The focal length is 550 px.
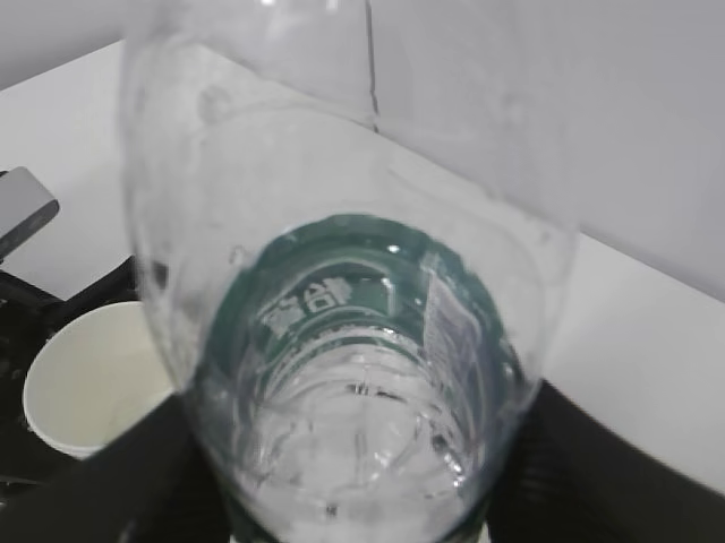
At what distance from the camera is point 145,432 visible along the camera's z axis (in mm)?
80

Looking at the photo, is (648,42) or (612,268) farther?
(612,268)

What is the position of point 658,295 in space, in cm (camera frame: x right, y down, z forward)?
(18.8, 2.9, 35.9)

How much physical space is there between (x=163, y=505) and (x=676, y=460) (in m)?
0.297

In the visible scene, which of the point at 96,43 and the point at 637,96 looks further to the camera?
the point at 96,43

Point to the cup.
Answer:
(97,378)

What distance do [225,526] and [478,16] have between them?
364 mm

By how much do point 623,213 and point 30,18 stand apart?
2.200ft

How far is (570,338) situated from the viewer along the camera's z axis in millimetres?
344

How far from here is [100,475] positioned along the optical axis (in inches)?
2.72

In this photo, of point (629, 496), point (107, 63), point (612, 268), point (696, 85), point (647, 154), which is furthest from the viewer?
point (107, 63)

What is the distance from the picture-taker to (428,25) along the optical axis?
392 millimetres

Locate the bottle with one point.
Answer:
(350, 339)

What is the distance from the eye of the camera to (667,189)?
33.6 cm

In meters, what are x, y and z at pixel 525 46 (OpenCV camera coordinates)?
(0.103, -0.131, 0.359)

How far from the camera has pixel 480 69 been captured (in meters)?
0.382

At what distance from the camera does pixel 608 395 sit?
1.034 feet

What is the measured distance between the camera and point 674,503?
62 millimetres

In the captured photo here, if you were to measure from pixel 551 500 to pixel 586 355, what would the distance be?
0.934 feet
